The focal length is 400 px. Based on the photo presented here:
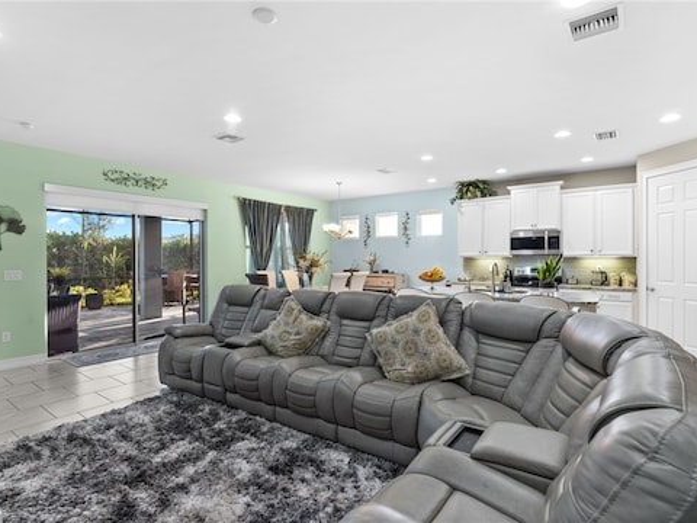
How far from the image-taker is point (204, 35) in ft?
8.04

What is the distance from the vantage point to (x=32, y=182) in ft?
15.6

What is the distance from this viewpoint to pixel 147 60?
273 cm

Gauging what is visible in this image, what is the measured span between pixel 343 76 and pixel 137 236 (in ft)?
14.0

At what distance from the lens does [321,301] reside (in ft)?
11.9

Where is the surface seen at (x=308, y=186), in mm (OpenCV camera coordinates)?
(-753, -1391, 7406)

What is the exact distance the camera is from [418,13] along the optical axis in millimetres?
2267

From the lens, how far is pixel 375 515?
4.08ft

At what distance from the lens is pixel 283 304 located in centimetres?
373

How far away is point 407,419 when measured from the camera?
233 cm

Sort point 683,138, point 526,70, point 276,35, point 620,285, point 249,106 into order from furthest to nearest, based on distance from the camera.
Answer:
point 620,285 → point 683,138 → point 249,106 → point 526,70 → point 276,35

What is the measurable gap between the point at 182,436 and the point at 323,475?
113cm

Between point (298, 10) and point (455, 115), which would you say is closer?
point (298, 10)

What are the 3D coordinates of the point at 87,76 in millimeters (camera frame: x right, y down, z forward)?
(-1956, -1387, 2947)

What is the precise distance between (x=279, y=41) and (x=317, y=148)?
243cm

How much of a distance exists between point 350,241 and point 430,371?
6469mm

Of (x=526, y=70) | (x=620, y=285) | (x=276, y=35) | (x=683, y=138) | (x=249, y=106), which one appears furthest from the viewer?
(x=620, y=285)

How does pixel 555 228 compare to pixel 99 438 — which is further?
pixel 555 228

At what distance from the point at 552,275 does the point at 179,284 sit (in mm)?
5923

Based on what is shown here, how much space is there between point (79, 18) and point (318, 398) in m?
2.72

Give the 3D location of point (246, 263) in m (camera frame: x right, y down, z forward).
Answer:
(-1.91, 0.04, 7.38)

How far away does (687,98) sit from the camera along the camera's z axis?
348cm

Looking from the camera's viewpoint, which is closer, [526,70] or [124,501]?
[124,501]
